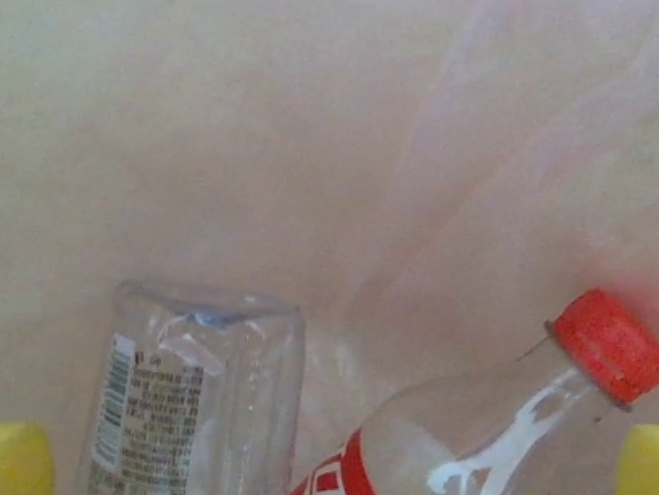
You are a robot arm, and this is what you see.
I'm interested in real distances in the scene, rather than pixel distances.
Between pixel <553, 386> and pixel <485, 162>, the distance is 7.3 cm.
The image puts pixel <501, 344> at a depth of 20.3 cm.
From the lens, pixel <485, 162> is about 14.3 cm away.
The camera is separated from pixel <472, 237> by 17.8 cm.
